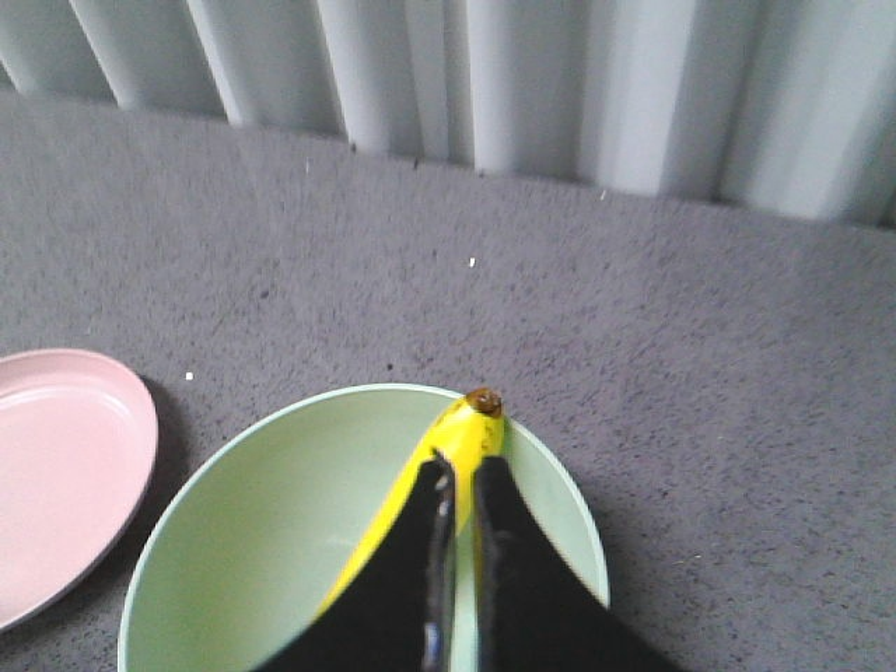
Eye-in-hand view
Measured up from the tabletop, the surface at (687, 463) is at 0.0 inches.
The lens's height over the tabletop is 14.4 inches.
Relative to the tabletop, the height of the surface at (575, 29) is 4.8 inches.
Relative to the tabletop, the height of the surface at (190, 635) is 2.4 inches.
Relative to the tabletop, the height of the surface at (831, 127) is 2.8 inches.
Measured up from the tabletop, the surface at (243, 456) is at 3.4 inches.
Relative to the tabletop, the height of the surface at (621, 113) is 2.4 inches.
